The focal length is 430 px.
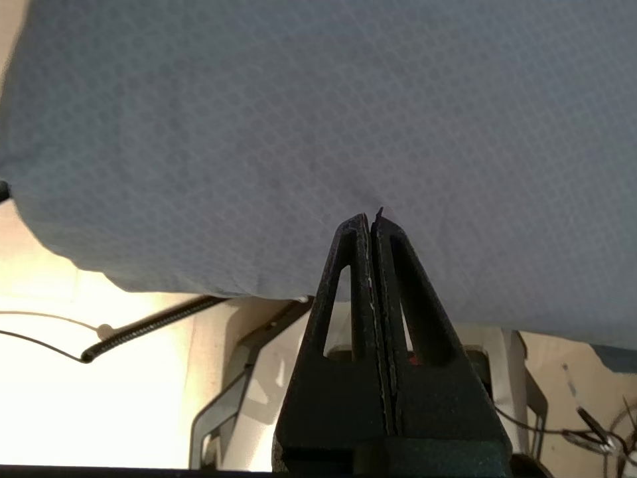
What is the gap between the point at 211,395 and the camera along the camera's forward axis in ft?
2.660

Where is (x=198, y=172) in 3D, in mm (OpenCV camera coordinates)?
(-58, -32, 211)

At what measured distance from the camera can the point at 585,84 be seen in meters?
0.257

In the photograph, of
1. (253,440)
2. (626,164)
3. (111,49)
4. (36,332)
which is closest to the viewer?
(111,49)

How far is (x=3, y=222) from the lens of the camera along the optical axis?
672 mm

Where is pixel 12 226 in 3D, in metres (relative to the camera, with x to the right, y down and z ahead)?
(-0.474, -0.019, 0.678)

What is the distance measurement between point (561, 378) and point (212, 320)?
2.648ft

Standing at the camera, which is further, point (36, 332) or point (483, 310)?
point (36, 332)

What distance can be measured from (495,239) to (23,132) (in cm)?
25.8

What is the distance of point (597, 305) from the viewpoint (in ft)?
0.994

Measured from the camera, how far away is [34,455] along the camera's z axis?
745mm

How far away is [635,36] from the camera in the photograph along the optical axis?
26.3 centimetres

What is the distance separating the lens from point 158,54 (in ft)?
0.629

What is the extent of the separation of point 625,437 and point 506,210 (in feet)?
3.791

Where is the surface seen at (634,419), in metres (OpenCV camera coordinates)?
(0.798, 0.455, 1.049)

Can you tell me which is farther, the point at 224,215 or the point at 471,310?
the point at 471,310

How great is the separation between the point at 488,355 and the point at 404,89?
0.545 m

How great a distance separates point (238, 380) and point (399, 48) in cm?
47.7

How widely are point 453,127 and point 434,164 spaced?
23 millimetres

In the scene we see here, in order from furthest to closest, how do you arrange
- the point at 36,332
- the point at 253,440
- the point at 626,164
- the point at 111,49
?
1. the point at 36,332
2. the point at 253,440
3. the point at 626,164
4. the point at 111,49

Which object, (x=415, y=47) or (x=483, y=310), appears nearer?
(x=415, y=47)

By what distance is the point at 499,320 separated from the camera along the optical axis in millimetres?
315

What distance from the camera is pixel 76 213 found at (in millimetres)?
221
